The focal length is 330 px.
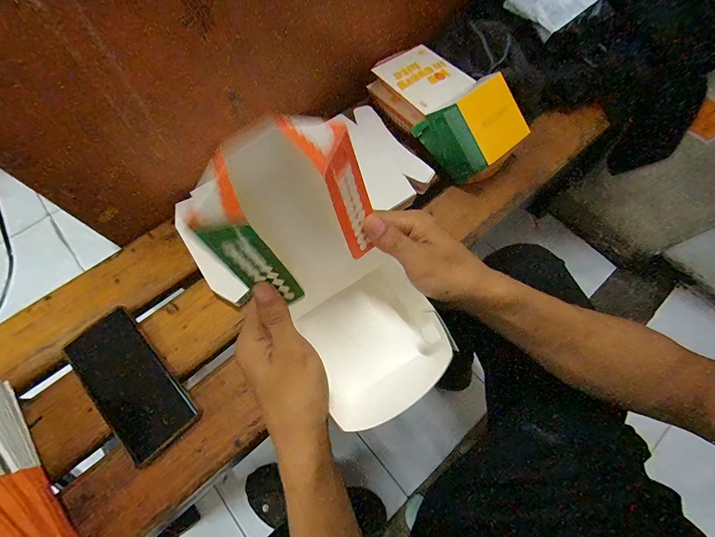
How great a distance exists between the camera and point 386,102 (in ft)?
1.604

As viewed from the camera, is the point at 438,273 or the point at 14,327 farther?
the point at 14,327

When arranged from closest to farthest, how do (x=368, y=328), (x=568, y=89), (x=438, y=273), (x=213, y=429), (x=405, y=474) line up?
(x=438, y=273) < (x=368, y=328) < (x=213, y=429) < (x=568, y=89) < (x=405, y=474)

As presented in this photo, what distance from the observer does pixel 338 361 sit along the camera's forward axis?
0.291 metres

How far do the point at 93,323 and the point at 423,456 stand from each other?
70.1 cm

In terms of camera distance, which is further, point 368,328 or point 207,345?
point 207,345

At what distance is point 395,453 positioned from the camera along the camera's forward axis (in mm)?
756

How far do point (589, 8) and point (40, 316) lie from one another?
0.817 metres

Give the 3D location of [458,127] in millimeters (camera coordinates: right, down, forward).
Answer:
(126, -176, 412)

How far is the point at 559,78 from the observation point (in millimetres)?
509

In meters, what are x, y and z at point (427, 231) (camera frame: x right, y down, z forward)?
(0.053, -0.028, 0.250)

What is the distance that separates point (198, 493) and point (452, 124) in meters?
0.859

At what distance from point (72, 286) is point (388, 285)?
0.398 metres

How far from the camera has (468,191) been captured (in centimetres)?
46.0

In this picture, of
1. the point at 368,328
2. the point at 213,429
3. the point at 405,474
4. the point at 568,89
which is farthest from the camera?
the point at 405,474

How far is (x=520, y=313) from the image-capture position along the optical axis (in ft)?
0.902

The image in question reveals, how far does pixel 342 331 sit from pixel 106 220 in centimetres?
32.4

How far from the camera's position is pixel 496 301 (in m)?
0.264

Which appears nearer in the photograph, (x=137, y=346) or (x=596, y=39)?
(x=137, y=346)

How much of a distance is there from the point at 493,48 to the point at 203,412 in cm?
60.9

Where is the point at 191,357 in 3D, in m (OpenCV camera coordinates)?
(-0.191, 0.102, 0.379)

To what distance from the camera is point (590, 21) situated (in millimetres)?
457

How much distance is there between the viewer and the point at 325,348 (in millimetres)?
293
